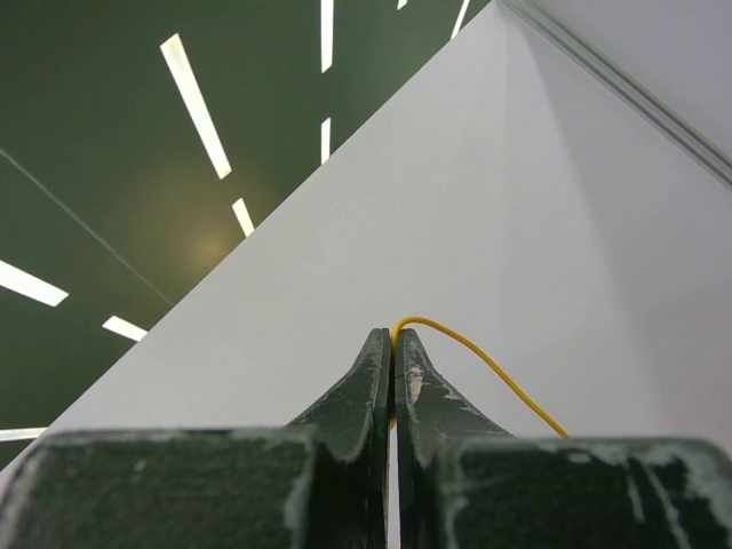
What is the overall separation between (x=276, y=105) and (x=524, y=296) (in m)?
2.298

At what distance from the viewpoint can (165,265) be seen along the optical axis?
2845 mm

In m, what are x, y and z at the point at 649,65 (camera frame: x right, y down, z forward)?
(0.495, -0.365, 0.825)

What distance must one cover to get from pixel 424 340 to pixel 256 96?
7.109 ft

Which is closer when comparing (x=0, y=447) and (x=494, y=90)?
(x=494, y=90)

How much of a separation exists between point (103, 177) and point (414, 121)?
5.751ft

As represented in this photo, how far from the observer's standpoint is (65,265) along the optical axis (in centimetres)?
228.6

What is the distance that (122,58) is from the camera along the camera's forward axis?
1860mm

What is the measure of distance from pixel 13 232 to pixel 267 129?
4.352 feet

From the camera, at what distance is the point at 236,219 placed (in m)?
3.117

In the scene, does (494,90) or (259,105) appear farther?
(259,105)

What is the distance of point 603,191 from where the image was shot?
835 mm

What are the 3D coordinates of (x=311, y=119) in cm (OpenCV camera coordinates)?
(-33.2, -96.3, 310.3)

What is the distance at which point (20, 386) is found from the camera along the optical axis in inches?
99.53

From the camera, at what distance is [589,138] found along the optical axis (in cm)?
85.7

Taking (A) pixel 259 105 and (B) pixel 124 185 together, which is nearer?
(B) pixel 124 185

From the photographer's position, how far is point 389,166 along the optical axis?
81.6cm

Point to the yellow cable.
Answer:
(486, 357)
